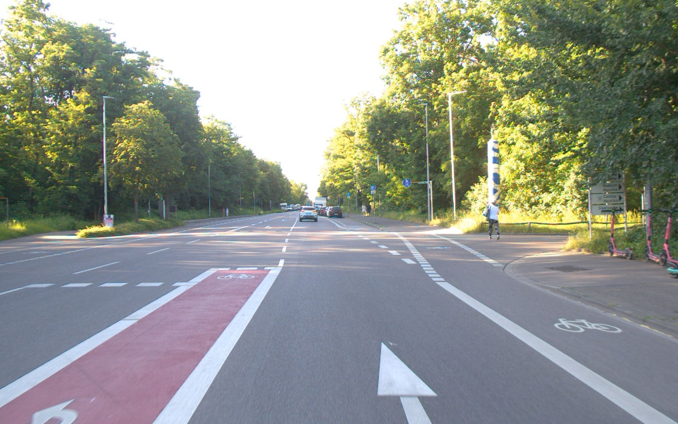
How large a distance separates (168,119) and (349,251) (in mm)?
38386

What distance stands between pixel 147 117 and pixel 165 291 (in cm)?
3704

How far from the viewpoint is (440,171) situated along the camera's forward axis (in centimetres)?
4847

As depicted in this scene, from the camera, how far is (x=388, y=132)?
5172 centimetres

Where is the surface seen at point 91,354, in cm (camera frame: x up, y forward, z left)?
(-140, 643, 256)

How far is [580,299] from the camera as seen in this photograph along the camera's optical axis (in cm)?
1026

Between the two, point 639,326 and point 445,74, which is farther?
point 445,74

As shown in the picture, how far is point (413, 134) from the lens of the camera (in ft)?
160

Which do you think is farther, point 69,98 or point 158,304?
point 69,98

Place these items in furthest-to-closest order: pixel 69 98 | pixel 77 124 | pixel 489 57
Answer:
pixel 69 98 > pixel 77 124 > pixel 489 57

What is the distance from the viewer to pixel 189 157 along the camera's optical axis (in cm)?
5177

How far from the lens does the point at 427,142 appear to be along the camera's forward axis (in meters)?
46.5

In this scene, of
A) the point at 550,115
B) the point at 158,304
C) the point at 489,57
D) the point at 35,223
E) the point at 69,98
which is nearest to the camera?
the point at 158,304

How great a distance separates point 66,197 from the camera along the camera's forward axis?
53450 millimetres

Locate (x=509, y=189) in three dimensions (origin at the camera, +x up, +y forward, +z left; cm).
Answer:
(129, 3694, -1023)

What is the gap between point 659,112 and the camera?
573 inches

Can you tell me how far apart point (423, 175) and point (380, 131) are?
5593 mm

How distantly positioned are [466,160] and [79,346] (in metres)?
39.0

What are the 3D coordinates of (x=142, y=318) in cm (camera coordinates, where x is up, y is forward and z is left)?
(-137, 840, 267)

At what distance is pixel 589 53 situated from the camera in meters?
17.3

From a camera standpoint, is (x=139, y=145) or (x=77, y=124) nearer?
(x=139, y=145)

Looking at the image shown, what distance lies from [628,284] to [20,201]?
58791 mm

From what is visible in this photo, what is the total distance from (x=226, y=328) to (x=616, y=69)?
11.4 metres
